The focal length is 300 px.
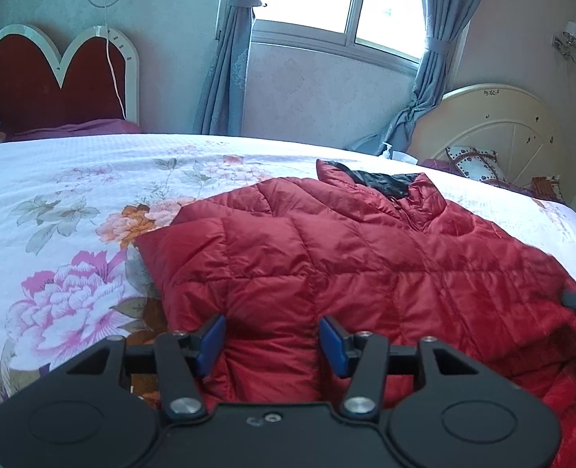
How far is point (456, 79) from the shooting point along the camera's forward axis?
3.856 ft

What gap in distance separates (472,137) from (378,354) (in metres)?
1.643

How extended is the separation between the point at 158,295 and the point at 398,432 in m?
0.182

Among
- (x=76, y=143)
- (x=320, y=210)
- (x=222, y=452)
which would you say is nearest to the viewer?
(x=222, y=452)

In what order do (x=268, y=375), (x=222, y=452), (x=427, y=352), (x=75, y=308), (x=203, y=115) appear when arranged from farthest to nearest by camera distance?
(x=203, y=115) > (x=75, y=308) > (x=268, y=375) > (x=427, y=352) > (x=222, y=452)

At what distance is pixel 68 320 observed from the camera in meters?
0.152

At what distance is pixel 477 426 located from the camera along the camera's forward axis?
45 millimetres

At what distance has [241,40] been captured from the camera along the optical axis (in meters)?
0.882

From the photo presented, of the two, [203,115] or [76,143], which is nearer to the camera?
[76,143]

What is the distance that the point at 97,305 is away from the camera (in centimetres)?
16.9

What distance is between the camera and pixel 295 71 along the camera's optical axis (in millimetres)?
1132

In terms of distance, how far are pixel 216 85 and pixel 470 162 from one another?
124.3 centimetres

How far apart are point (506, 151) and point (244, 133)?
1.491 metres

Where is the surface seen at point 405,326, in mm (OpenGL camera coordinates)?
(72, -55, -162)

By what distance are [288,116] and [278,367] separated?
1262 mm

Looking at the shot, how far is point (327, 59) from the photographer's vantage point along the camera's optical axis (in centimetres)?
111.4

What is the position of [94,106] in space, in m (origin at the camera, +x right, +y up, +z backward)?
(-0.804, 0.558, -0.967)

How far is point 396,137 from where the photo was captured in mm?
1257

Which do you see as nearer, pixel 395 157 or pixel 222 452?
pixel 222 452

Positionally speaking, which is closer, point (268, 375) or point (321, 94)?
point (268, 375)

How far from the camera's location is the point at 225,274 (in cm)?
17.2

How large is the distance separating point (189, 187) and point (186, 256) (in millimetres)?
149

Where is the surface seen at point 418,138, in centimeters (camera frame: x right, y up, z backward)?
(63.7, 46.9, -128.4)
